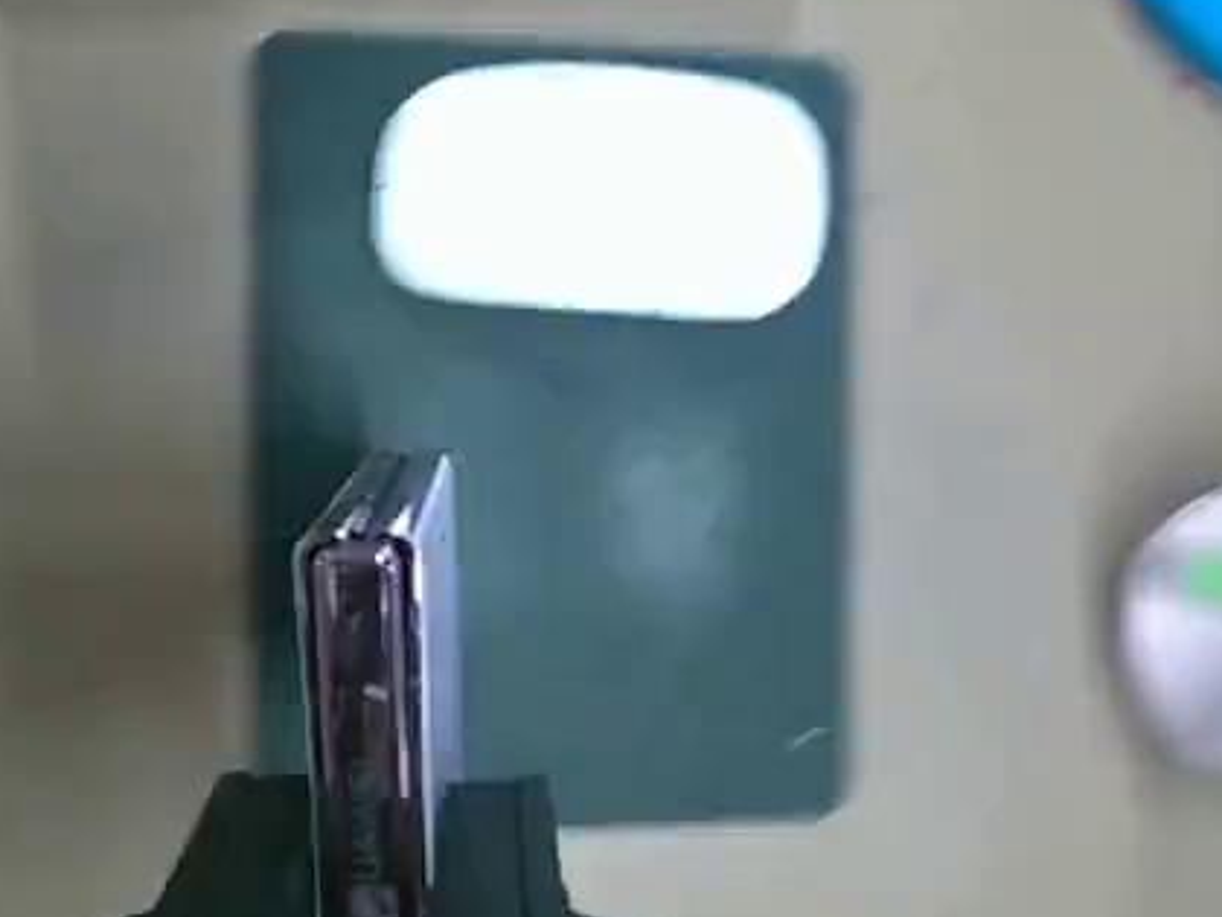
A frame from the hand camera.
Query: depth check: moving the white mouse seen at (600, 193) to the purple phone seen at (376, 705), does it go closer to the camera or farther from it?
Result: closer
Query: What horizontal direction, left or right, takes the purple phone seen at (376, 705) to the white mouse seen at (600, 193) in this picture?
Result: right
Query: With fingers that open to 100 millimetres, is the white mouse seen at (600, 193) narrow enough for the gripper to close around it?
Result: Yes.
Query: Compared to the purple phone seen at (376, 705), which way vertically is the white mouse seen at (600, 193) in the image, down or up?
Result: up
